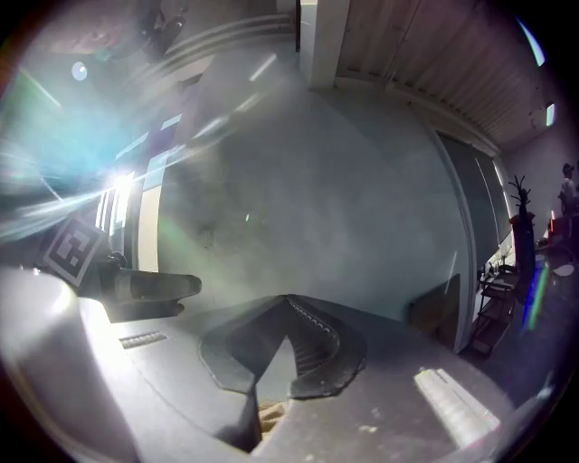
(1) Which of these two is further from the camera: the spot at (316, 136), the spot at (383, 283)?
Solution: spot at (316, 136)
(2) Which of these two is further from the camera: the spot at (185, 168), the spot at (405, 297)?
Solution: spot at (185, 168)
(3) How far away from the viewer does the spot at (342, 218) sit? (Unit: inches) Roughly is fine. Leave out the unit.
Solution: 26
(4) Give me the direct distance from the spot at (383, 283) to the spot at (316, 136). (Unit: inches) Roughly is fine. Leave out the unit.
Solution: 37
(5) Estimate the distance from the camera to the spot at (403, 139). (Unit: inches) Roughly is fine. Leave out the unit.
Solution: 30
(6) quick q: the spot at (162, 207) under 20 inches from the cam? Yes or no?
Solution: no
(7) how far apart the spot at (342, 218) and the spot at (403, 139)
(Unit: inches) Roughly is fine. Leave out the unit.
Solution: 36
